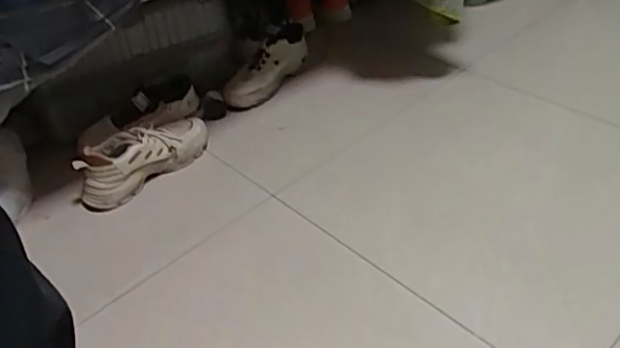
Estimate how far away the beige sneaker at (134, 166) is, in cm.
117.0
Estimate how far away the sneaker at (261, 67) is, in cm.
138.5
